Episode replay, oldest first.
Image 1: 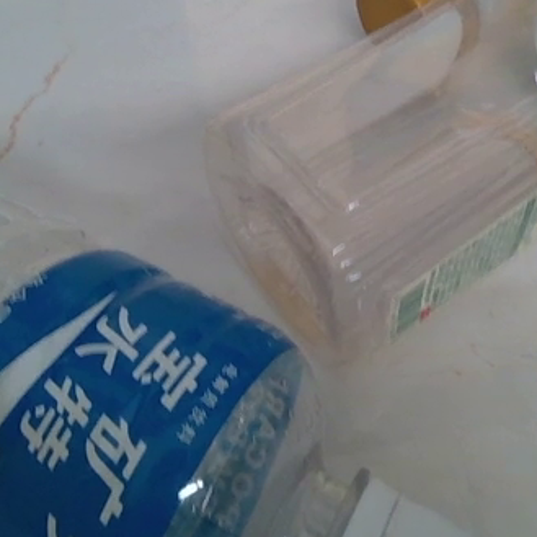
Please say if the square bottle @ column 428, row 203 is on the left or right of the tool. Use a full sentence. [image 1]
Compared with the jaws, the square bottle @ column 428, row 203 is off to the right.
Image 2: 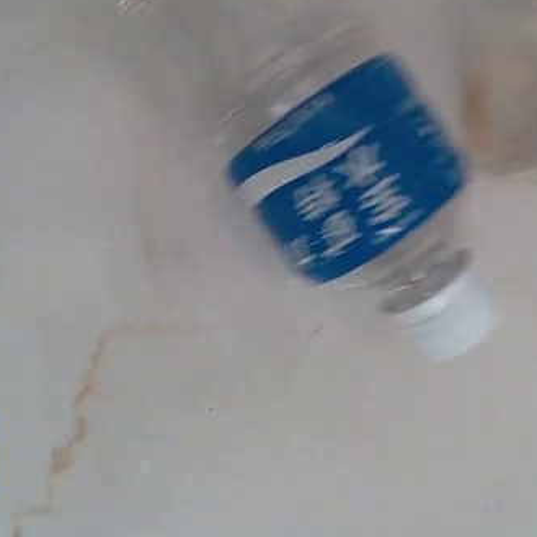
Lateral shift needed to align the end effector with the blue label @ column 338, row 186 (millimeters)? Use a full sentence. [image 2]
The side-to-side move that centers the gripper on the blue label @ column 338, row 186 is 9 millimetres right.
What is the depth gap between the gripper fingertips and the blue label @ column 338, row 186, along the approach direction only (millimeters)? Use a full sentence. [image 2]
Moving straight along its axis, the tool tip reaches the level of the blue label @ column 338, row 186 after 87 millimetres.
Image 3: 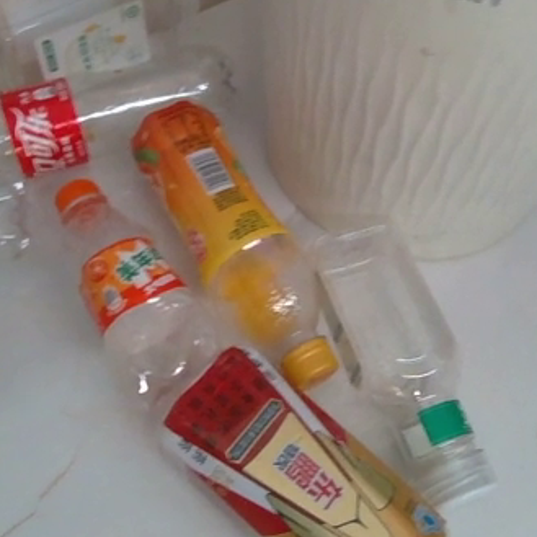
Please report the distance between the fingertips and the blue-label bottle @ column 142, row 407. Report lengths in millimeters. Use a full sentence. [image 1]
Measured from the fingertips, the blue-label bottle @ column 142, row 407 is 25 millimetres away.
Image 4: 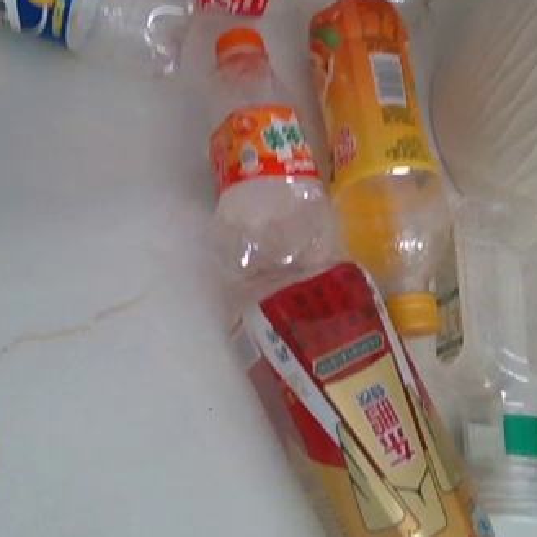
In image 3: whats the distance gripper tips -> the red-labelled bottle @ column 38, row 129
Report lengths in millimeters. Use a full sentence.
The gap between the jaw tips and the red-labelled bottle @ column 38, row 129 is about 376 millimetres.
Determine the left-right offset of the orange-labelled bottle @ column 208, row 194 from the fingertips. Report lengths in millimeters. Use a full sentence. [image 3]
The lateral offset of the orange-labelled bottle @ column 208, row 194 from the gripper fingertips is 59 millimetres left.
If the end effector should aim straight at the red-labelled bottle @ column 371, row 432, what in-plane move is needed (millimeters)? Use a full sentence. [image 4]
Getting the TCP in line with the red-labelled bottle @ column 371, row 432 takes 28 millimetres right and 136 millimetres down.
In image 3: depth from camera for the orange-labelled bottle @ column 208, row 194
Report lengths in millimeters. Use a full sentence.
The depth of the orange-labelled bottle @ column 208, row 194 is 395 millimetres.
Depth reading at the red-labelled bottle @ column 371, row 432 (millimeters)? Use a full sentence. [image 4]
Seen from the camera, the red-labelled bottle @ column 371, row 432 lies at a depth of 267 millimetres.
